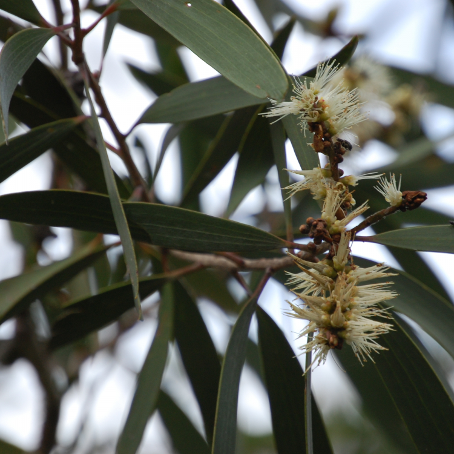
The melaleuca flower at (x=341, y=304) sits 194 mm from the camera.
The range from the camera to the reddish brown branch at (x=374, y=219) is 195 mm.
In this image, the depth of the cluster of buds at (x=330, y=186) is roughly 203 mm.
